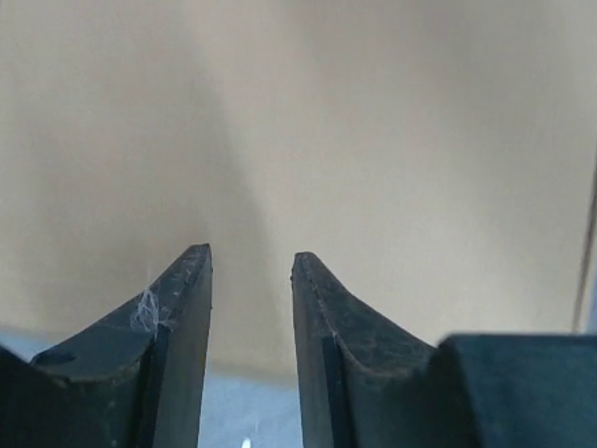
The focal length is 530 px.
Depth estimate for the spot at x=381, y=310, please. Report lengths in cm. 21.3
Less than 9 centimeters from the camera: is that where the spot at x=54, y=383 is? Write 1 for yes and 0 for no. 1
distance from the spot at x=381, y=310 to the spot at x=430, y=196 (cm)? 4.9
